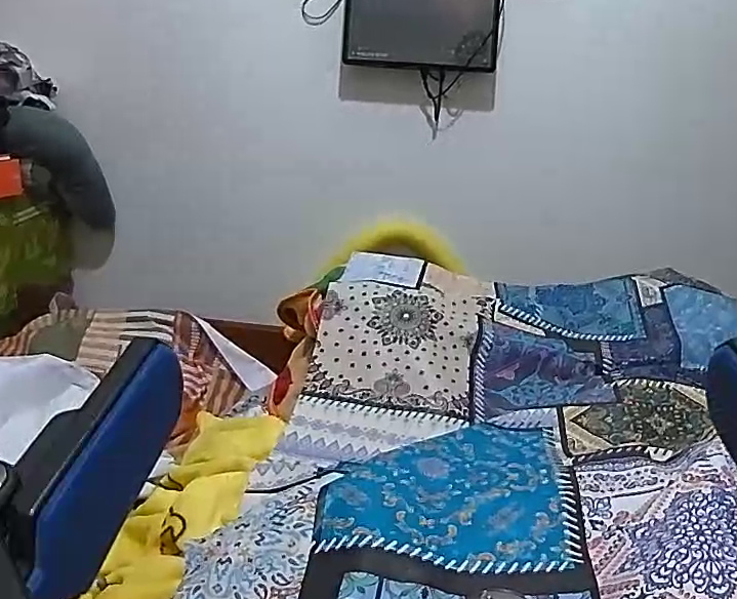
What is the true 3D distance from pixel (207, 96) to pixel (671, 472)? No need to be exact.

Close to 5 ft.

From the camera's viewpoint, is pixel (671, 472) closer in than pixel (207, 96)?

Yes

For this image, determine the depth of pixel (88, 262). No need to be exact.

Around 6 ft.

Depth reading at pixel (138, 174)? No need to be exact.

I'd estimate 6 ft.

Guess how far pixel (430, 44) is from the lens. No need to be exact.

Roughly 5 ft from the viewpoint.

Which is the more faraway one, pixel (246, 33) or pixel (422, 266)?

I think pixel (246, 33).

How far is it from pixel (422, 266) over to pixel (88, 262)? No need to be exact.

4 ft or so.

